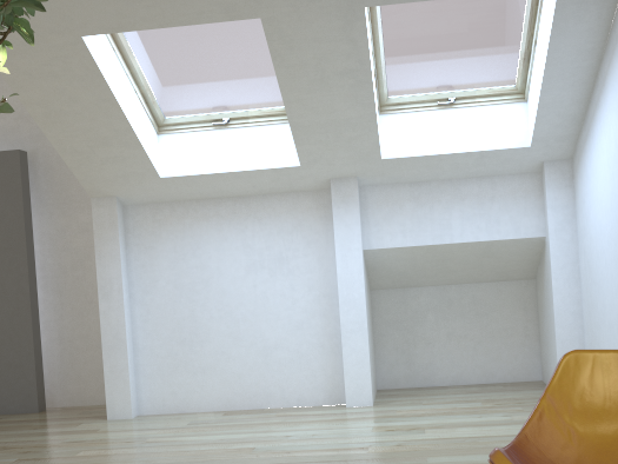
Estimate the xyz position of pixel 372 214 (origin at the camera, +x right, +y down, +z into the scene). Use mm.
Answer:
(481, -126, 7993)

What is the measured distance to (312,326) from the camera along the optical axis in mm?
8006

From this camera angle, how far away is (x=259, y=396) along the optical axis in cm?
803

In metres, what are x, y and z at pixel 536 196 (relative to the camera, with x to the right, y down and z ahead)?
(1.69, -0.26, 7.88)

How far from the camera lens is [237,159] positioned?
7702mm

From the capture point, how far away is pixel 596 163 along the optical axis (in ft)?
22.5

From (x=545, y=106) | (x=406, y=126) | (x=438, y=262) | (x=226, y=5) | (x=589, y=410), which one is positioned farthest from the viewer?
(x=438, y=262)

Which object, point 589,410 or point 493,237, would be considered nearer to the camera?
point 589,410

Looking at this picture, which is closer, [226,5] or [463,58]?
[226,5]

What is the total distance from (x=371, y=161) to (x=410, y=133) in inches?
13.5

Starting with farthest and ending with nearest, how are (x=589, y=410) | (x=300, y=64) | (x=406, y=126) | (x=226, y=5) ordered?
(x=406, y=126) → (x=300, y=64) → (x=226, y=5) → (x=589, y=410)

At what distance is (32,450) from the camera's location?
669 cm

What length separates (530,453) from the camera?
3.25 metres

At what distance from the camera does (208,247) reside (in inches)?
319

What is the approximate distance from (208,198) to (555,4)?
320 cm

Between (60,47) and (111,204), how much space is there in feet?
6.73

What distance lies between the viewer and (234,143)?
303 inches

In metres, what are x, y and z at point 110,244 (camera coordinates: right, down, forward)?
(-1.53, 0.10, 8.01)

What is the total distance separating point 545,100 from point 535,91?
0.55 ft

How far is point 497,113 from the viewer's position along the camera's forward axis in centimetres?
753

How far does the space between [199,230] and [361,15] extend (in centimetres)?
270

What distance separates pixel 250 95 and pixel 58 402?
3416 millimetres

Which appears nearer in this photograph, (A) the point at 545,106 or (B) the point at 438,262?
(A) the point at 545,106
